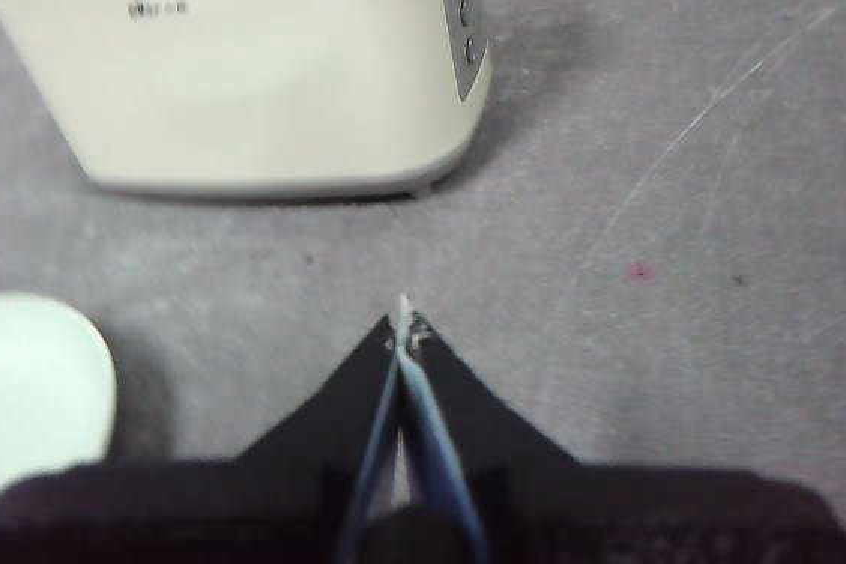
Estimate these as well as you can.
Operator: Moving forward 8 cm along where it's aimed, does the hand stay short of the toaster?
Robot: Yep
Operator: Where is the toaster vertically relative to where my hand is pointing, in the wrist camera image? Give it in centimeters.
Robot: up by 3.8
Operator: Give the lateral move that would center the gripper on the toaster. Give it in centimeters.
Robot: left by 7.4
